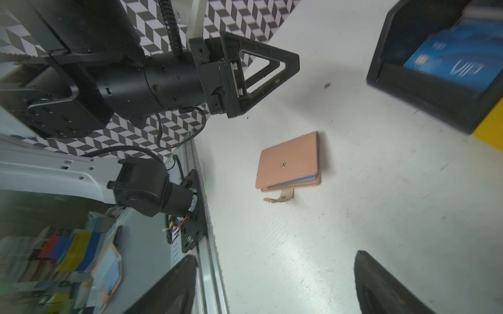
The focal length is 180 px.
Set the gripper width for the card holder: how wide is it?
around 7.0 cm
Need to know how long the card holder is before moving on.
around 9.9 cm
